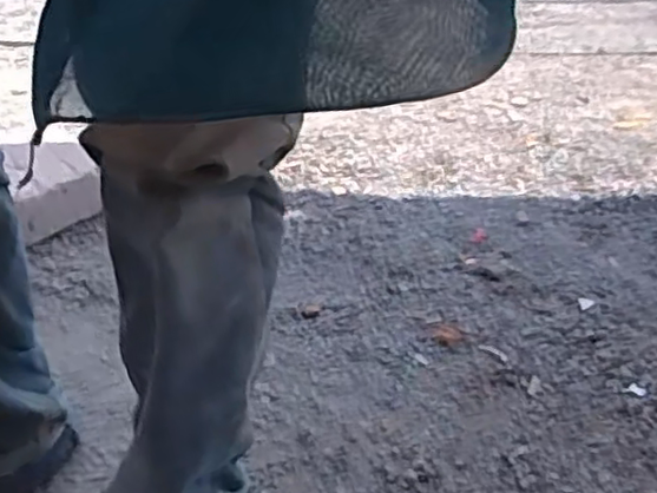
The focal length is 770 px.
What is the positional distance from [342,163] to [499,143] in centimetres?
30.7

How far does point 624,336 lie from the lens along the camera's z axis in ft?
3.212

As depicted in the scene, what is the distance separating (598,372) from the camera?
92.2 cm

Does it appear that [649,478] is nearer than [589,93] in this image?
Yes

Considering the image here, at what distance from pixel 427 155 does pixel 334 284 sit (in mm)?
427

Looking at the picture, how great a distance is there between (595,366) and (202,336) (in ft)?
1.899

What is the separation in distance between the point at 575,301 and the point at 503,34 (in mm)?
898

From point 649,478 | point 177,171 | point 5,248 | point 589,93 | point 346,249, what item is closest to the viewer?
point 177,171

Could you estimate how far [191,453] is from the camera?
1.783 ft

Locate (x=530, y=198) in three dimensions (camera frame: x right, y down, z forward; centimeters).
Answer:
(32.7, -7.7, 126.0)

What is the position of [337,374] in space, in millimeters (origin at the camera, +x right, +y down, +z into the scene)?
(11, 149, 903)

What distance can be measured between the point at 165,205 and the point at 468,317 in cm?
60.0

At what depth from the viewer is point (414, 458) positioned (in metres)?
0.801

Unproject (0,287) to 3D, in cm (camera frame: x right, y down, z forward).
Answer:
(-26.4, 3.3, 62.1)

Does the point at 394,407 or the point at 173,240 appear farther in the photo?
the point at 394,407

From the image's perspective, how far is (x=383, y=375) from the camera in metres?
0.903

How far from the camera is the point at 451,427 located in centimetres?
84.2

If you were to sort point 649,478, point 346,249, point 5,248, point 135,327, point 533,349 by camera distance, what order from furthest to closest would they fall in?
point 346,249 > point 533,349 > point 649,478 > point 5,248 > point 135,327

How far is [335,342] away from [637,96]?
1.004m

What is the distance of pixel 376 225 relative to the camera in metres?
1.176

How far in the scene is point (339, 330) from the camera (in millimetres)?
966

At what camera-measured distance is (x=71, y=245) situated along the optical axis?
42.89 inches

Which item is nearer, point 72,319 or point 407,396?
point 407,396
